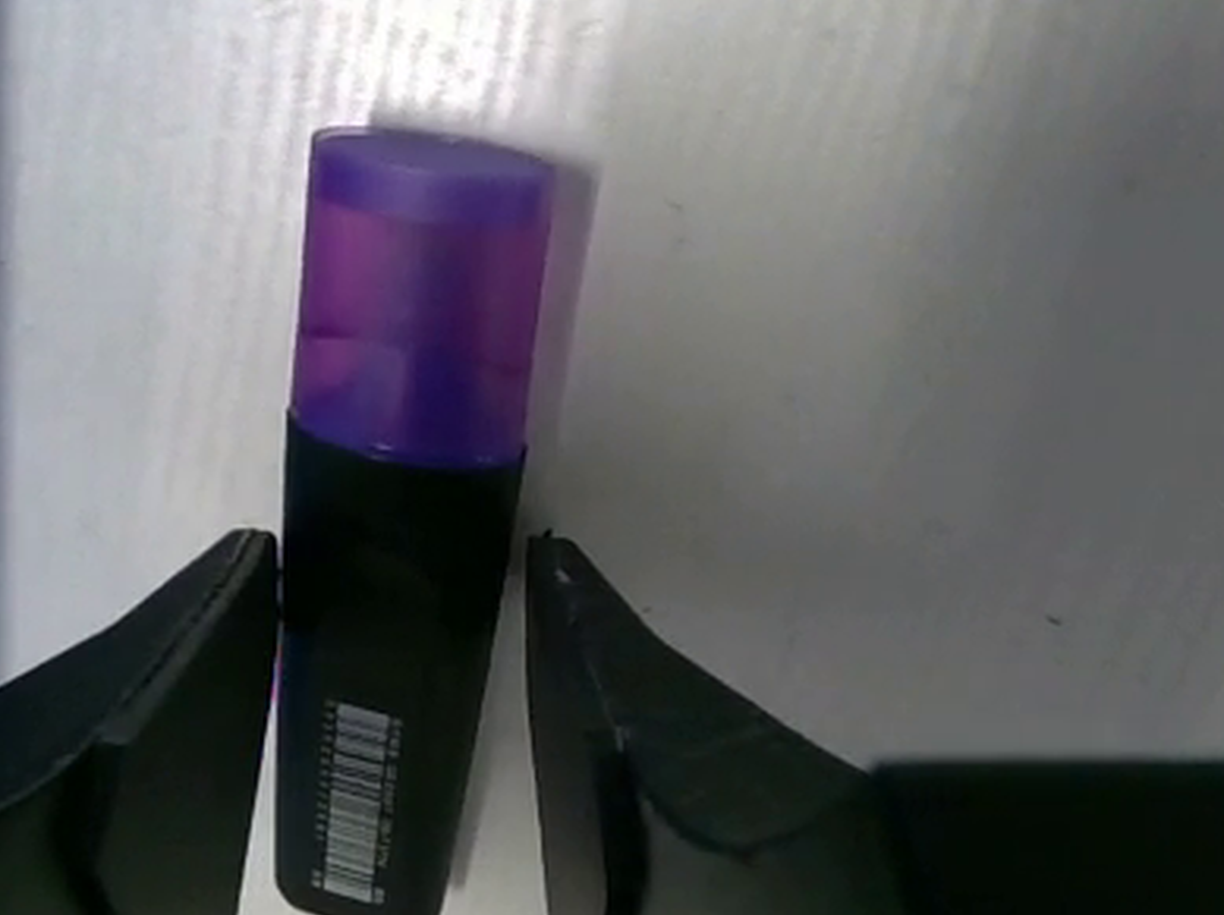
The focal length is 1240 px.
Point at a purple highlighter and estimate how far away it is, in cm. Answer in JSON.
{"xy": [426, 231], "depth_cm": 12.8}
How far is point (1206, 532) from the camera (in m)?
0.130
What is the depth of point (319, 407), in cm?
14.0
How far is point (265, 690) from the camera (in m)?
0.142
